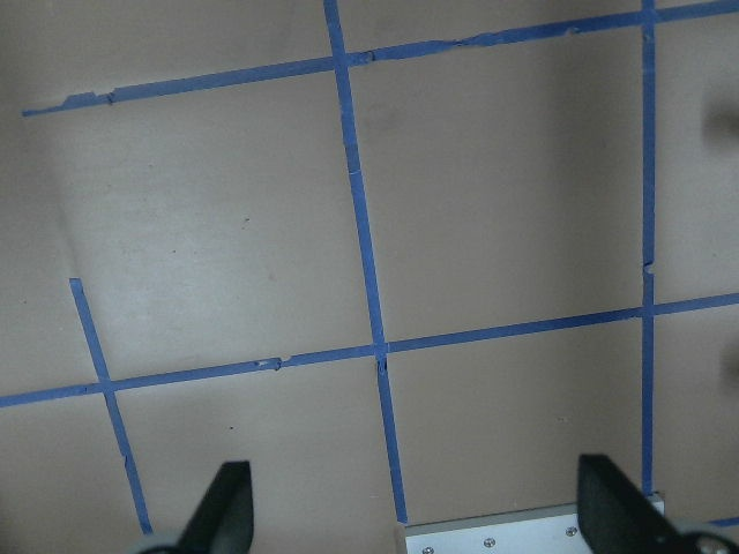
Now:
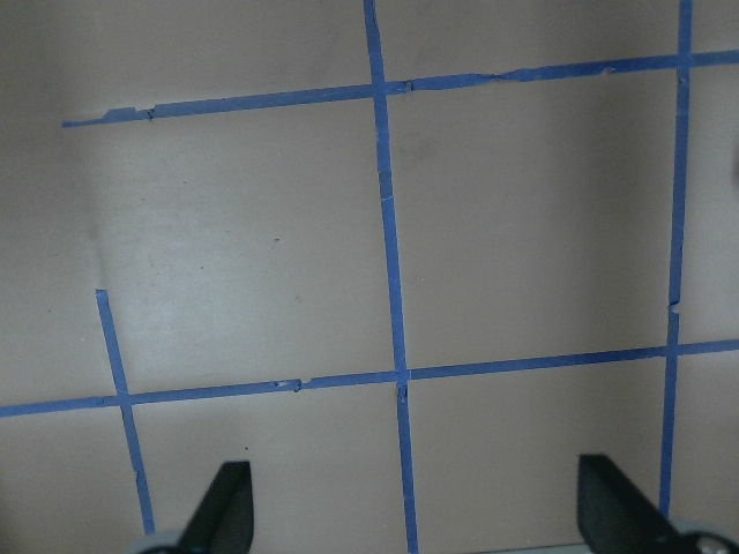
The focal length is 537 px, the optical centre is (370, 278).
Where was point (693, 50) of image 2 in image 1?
[657, 5]
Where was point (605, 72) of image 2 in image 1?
[569, 32]
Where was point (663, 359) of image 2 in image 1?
[639, 320]
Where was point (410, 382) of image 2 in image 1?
[389, 355]
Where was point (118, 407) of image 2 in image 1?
[101, 394]
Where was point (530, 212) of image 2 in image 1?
[500, 180]
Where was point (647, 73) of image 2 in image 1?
[611, 31]
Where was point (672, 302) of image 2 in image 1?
[646, 263]
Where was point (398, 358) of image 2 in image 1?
[376, 331]
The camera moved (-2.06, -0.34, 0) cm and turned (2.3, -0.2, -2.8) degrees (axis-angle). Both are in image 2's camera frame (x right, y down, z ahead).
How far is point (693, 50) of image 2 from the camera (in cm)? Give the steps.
Same point in image 1: (657, 5)
Lens distortion: small
Corrected for the turn = (657, 5) rotated by (-2.3, 0.2, 2.8) degrees = (666, 45)
Shift in x = 666 - 693 = -27 px
Pixels from centre = 666 - 370 = 296 px
Depth = (focal length · move right - pixels from centre · move ahead) / shift = (537 · (-2.06) - 296 · 0) / (-27) = (-1106.22 - 0) / (-27) = -1106.22 / (-27) = 41.0 cm
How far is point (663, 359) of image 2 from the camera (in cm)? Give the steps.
Same point in image 1: (639, 320)
Lens distortion: small
Corrected for the turn = (639, 320) rotated by (-2.3, 0.2, 2.8) degrees = (640, 355)
Shift in x = 640 - 663 = -23 px
Pixels from centre = 640 - 370 = 270 px
Depth = (focal length · move right - pixels from centre · move ahead) / shift = (537 · (-2.06) - 270 · 0) / (-23) = (-1106.22 - 0) / (-23) = -1106.22 / (-23) = 48.1 cm
